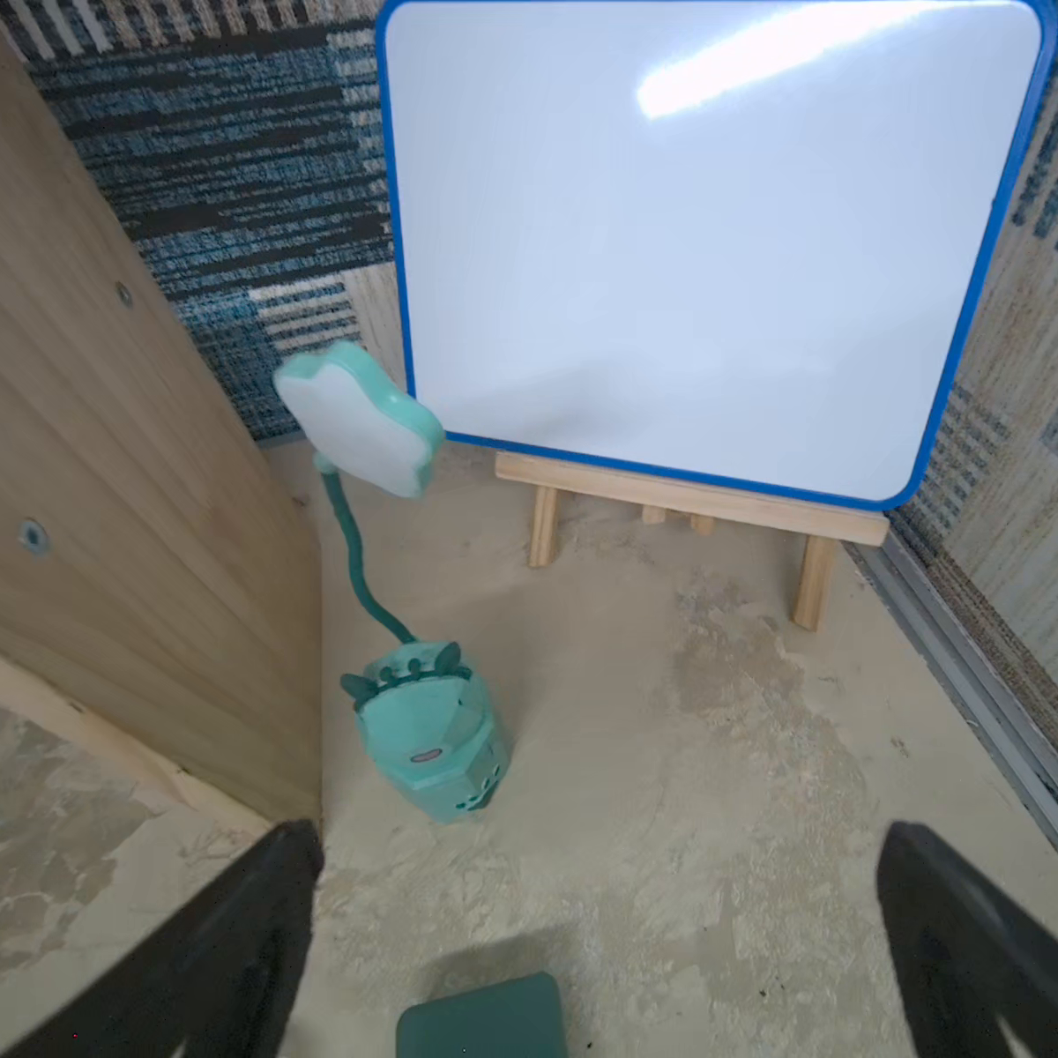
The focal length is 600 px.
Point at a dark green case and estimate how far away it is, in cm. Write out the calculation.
Position in the image: (485, 1017)
Edge pixels: (401, 1015), (562, 1015)
Size in pixels = 562 - 401 = 161 px
Physical size ≈ 6.9 cm
Depth = focal length · physical size / size in pixels = 600 · 6.9 / 161 = 25.7 cm
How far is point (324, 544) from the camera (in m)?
0.438
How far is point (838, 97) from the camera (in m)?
0.254
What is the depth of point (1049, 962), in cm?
6.5
